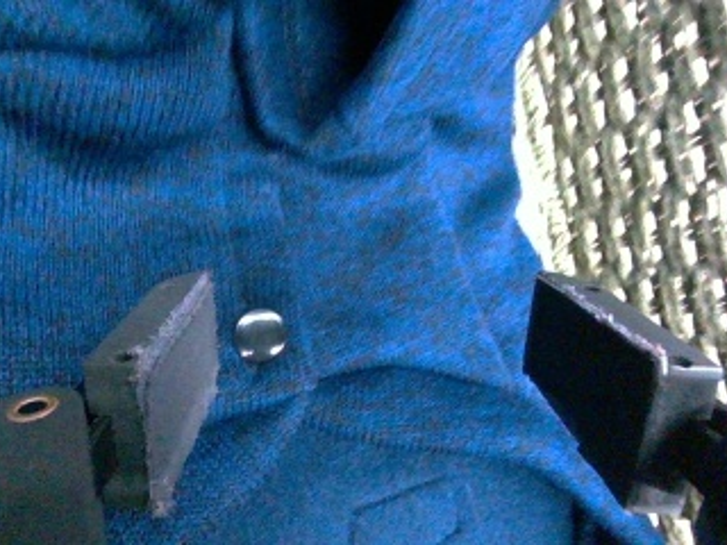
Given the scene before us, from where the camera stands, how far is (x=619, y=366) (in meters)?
0.08

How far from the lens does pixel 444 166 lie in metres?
0.16

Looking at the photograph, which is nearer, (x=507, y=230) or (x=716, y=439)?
(x=716, y=439)

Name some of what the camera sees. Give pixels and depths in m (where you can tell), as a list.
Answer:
- small metal snap button [260,334]
- blue garment [76,171]: 0.112 m
- basket wall [666,171]: 0.166 m

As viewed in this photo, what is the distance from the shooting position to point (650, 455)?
0.07m

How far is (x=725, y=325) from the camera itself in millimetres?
155

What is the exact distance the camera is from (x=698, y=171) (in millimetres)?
158

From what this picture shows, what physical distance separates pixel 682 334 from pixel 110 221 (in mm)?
174

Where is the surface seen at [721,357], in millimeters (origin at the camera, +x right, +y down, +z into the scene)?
(109, 26, 157)

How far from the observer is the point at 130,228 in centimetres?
11.6

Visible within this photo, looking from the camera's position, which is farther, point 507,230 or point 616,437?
point 507,230

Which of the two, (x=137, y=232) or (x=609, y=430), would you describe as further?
(x=137, y=232)

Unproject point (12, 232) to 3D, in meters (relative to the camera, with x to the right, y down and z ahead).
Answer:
(-0.078, -0.009, 0.103)

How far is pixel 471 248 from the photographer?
0.524ft

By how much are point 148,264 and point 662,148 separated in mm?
162

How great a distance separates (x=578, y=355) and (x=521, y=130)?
0.13 meters

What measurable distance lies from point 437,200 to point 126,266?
0.294ft

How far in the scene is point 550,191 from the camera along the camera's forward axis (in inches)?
7.91
